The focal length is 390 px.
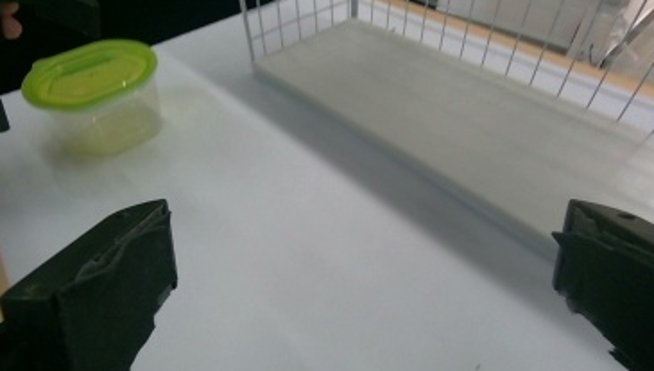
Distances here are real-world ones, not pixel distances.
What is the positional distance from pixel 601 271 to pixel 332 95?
30.3cm

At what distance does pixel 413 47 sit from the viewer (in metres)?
0.413

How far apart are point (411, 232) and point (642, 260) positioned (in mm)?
201

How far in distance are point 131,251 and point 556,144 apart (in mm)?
314

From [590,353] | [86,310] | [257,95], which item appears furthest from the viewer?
[257,95]

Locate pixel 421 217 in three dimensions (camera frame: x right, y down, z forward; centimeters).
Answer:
(6.7, 2.3, 27.4)

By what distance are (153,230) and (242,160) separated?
9.90 inches

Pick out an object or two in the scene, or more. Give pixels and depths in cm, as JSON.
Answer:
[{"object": "green-lidded tub", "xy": [94, 95], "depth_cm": 30.0}]

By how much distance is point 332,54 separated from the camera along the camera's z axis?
0.410 metres

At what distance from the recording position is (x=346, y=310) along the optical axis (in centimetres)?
23.0

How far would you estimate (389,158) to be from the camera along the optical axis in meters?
0.316

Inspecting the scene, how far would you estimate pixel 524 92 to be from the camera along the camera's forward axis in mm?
346

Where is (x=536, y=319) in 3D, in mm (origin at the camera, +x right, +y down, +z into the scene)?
(119, 77, 219)

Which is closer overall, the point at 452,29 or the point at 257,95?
the point at 257,95

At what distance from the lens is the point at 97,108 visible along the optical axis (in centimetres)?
29.7

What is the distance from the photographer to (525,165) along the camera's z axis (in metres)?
0.284

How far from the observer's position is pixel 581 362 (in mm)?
202

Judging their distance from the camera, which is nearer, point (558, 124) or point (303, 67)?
point (558, 124)
